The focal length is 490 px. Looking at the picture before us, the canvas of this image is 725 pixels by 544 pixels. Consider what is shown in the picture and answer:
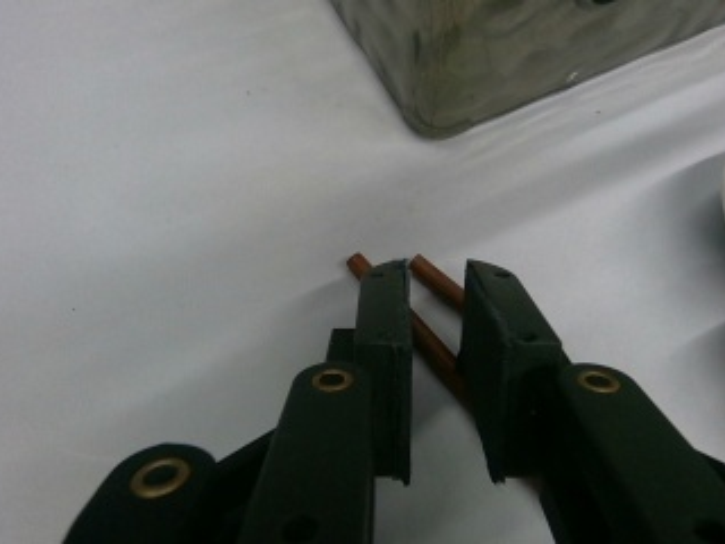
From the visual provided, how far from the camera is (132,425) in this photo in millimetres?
111

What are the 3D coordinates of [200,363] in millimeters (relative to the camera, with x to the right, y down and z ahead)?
(-37, 21, 116)

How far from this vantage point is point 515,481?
0.10 meters

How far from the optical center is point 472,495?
0.337 ft

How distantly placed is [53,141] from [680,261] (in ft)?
0.56

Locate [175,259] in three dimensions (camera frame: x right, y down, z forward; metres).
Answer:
(-0.046, -0.003, 0.125)

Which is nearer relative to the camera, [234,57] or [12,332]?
[12,332]

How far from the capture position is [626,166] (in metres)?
0.13

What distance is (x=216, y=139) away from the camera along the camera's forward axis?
0.453ft

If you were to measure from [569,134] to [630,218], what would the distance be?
29 mm

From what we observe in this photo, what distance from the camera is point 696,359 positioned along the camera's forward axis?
4.36 inches

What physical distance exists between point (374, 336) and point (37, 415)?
0.09 metres

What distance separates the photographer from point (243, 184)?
13.2 centimetres

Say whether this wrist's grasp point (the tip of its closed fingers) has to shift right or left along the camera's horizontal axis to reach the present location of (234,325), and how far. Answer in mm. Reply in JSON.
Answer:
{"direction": "left", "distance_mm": 47}

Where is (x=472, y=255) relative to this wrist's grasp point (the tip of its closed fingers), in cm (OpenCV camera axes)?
(1.1, -1.2, 1.0)

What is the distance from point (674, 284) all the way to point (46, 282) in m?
0.15

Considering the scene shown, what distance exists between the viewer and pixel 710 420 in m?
0.11

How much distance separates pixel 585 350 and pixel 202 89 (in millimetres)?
126

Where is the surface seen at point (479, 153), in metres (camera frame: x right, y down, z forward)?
(0.032, -0.033, 0.134)

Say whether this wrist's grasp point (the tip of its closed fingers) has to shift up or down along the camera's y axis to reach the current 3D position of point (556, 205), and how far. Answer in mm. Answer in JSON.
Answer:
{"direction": "up", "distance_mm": 25}

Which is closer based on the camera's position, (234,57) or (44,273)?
(44,273)

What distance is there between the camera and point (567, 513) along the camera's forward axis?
6.4 cm

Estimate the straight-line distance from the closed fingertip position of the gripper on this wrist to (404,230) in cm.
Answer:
2.3
